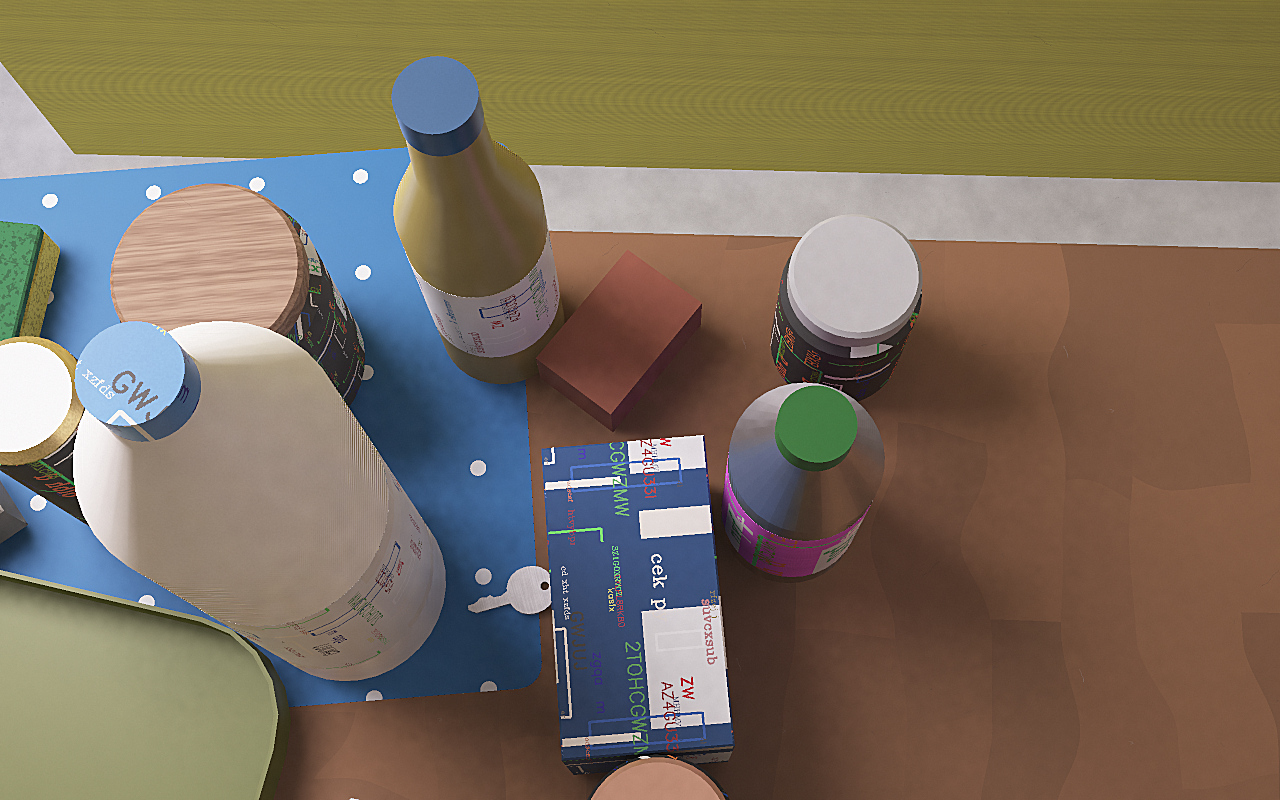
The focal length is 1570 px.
Let me know the depth of the bottle @ (473,227). It's roughly 0.600 m from the lens.
Estimate, in the real 3D scene, the distance from the box @ (636,604) to the jar @ (846,305). Around 0.153 m, point to point.
What's the depth of the box @ (636,604) in this frame? Somewhere near 0.638 m.
What's the distance to the jar @ (846,305) from the camera position? About 0.661 m from the camera.
How far from the camera would you say the point at (621,631) is? 0.635 m, roughly.
Is the point at (1193,497) nearer the camera than the point at (135,558), or is it the reverse? The closer one is the point at (135,558).
